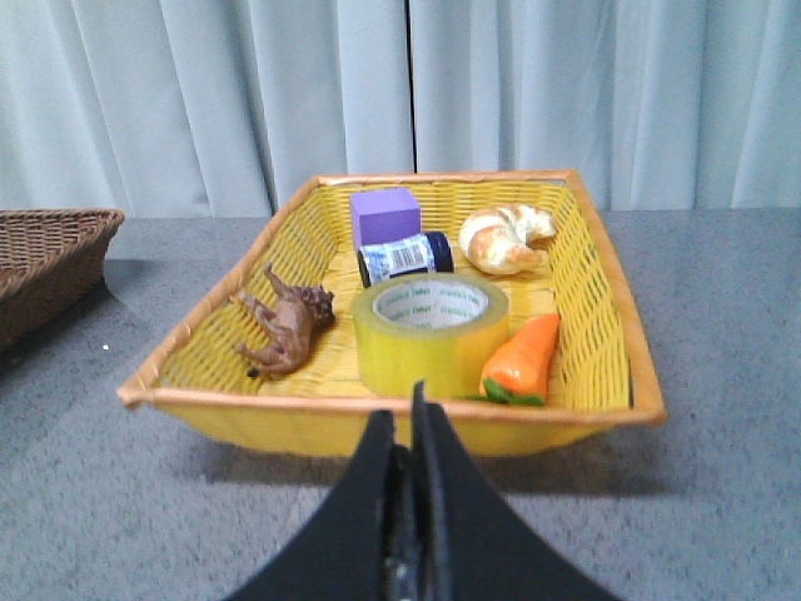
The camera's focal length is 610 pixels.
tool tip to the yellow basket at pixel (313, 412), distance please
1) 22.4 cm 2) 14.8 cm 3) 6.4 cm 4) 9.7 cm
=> 1) 22.4 cm
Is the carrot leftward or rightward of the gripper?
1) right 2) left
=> 1) right
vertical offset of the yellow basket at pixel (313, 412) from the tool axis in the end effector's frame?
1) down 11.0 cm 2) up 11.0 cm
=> 1) down 11.0 cm
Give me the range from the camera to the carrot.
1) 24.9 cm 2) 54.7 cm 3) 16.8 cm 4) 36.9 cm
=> 4) 36.9 cm
